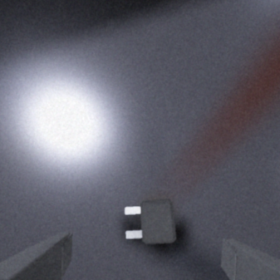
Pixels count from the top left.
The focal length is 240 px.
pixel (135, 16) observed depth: 12.1 in
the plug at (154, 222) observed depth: 8.5 in
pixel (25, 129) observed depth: 10.8 in
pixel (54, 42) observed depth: 12.0 in
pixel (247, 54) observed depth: 11.1 in
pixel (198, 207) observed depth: 9.4 in
